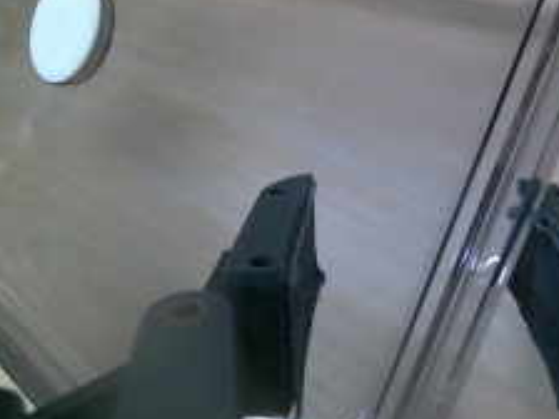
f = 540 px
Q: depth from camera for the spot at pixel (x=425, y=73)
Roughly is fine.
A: 158 mm
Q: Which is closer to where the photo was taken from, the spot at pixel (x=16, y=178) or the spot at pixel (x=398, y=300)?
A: The spot at pixel (x=398, y=300)
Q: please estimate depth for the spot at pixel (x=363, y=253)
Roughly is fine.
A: 143 mm
